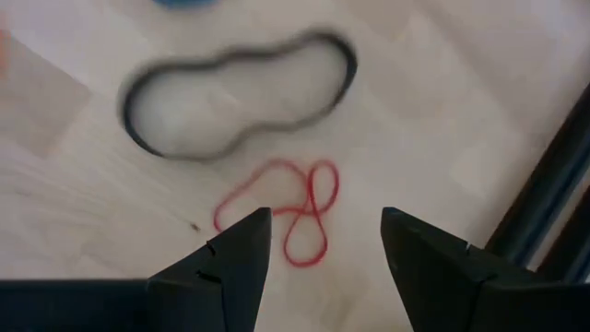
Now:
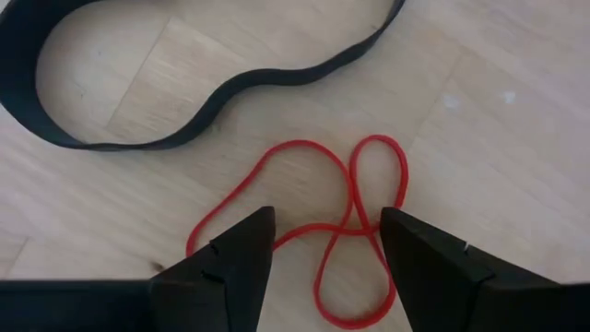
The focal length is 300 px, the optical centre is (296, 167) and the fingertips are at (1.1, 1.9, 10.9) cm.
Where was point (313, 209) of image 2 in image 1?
[287, 198]
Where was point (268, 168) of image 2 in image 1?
[263, 174]
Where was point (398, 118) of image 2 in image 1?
[336, 154]
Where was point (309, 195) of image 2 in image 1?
[285, 191]
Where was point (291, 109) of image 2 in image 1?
[278, 143]
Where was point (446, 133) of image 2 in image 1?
[360, 163]
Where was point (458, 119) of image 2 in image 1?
[366, 156]
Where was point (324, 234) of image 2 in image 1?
[292, 213]
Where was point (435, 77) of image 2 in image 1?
[358, 131]
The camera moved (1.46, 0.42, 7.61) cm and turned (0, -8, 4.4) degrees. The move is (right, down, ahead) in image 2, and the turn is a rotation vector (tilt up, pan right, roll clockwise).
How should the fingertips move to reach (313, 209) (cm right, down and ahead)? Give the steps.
Match in image 1: (287, 198)
Lens distortion: small, but there's too little parallax to triangulate reliably
Depth ≈ 9.6 cm
Right of the camera = (x - centre x) * depth / focal length = (313 - 296) * 9.6 / 300 = 0.5 cm
Down from the camera = (y - centre y) * depth / focal length = (209 - 167) * 9.6 / 300 = 1.3 cm
From the fingertips = (right, down, depth) - fingertips = (0.5, 1.3, 9.6) - (1.1, 1.9, 10.9) = (-0.6, -0.6, -1.3) cm
Between the fingers? yes
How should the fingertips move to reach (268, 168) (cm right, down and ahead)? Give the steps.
Match in image 1: (263, 174)
Lens distortion: small
With the camera's turn undone = (263, 174) rotated by (0, 8, -4.4) degrees = (306, 175)
Shift in x = 306 - 268 = 38 px
Pixels from centre = 306 - 296 = 10 px
Depth = (focal length * move right - pixels from centre * move ahead) / shift = (300 * 1.46 - 10 * 7.61) / 38 = (438 - 76.1) / 38 = 361.9 / 38 = 9.5 cm
Right of the camera = (x - centre x) * depth / focal length = (268 - 296) * 9.5 / 300 = -0.9 cm
Down from the camera = (y - centre y) * depth / focal length = (168 - 167) * 9.5 / 300 = 0.0 cm
From the fingertips = (right, down, depth) - fingertips = (-0.9, 0.0, 9.5) - (1.1, 1.9, 10.9) = (-2.0, -1.9, -1.4) cm
Between the fingers? no
